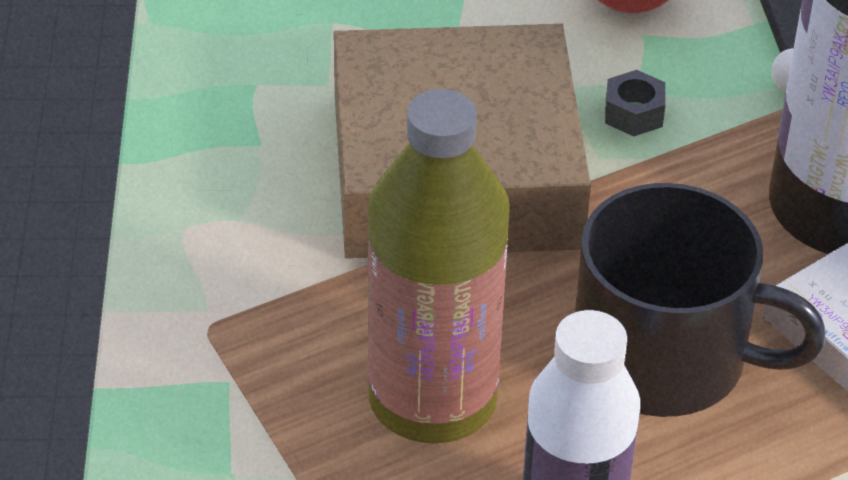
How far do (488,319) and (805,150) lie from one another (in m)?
0.213

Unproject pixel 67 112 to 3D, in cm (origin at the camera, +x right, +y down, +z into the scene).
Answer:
(-40.4, -14.4, 254.7)

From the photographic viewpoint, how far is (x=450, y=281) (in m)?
1.002

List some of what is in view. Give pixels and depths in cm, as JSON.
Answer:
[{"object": "bottle", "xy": [583, 405], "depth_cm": 95.6}, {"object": "mug", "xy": [685, 269], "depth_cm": 114.0}]

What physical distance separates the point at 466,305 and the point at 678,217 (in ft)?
0.497

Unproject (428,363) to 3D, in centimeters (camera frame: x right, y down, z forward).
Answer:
(0.2, 5.7, 104.1)

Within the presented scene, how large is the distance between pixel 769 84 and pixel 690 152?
0.250ft

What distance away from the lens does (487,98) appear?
1.184 m

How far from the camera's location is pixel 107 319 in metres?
1.137

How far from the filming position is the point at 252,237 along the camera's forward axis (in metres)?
1.179

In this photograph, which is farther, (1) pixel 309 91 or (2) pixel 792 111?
(1) pixel 309 91

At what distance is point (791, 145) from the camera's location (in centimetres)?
115.4

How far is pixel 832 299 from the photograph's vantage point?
3.687ft

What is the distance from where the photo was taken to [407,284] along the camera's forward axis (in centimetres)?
100.7

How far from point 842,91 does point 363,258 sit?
0.852 ft

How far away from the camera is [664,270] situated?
3.752 ft

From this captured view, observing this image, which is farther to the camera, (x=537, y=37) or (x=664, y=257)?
(x=537, y=37)

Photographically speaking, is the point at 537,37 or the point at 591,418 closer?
the point at 591,418
